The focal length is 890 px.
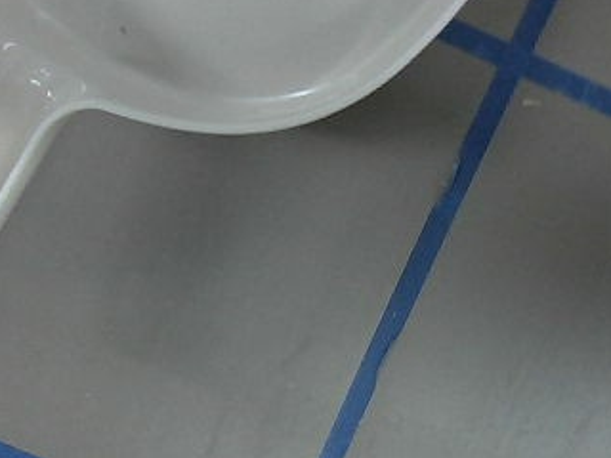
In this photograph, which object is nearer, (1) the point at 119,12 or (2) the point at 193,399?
(1) the point at 119,12

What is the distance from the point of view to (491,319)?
1.201 ft

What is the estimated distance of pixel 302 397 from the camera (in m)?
0.375

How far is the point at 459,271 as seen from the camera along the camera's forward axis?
14.38 inches

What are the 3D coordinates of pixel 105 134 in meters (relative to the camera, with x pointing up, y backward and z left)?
(0.038, -0.370, 0.081)

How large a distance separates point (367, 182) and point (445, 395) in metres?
0.095

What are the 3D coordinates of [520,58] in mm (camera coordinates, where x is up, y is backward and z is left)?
(67, -356, -84)

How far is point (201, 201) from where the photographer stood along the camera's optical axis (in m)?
0.370

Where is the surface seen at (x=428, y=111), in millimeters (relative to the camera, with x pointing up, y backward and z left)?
(46, -360, -49)

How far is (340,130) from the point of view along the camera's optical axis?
363 millimetres

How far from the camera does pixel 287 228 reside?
36.8 cm

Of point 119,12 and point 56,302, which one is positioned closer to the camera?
point 119,12

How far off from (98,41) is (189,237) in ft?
0.278

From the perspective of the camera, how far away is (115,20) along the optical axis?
355 millimetres

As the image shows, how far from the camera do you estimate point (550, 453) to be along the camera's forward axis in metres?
0.370

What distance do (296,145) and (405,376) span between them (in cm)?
10.6

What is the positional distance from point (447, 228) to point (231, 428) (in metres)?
0.125

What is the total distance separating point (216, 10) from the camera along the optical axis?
13.89 inches

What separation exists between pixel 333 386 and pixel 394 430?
32 millimetres

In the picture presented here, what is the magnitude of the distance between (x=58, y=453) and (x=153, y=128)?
147mm
